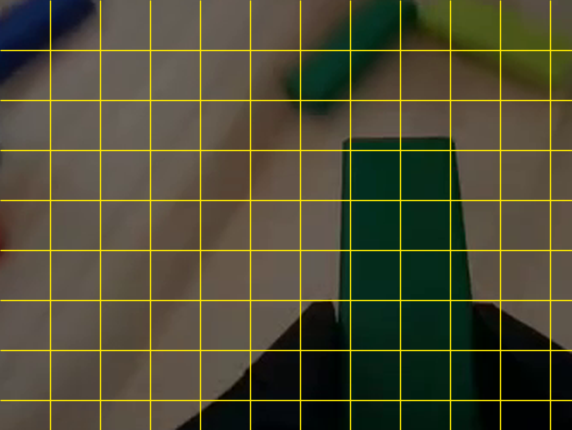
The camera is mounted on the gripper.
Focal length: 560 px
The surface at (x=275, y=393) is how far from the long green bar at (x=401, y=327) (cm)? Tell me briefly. My estimate is 2.9cm.
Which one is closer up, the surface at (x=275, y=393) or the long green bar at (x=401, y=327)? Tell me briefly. The surface at (x=275, y=393) is in front.
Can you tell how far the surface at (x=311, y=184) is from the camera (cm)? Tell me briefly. Approximately 25.5cm.
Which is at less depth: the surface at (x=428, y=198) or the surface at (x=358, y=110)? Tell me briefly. Going with the surface at (x=428, y=198).
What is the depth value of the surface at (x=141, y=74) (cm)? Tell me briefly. Its depth is about 30.8cm.
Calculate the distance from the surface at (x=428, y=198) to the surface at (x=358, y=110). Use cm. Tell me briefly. My estimate is 17.1cm.
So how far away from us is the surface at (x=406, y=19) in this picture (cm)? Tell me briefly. I'd say 27.0cm.
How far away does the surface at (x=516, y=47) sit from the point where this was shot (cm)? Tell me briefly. About 24.8cm from the camera.
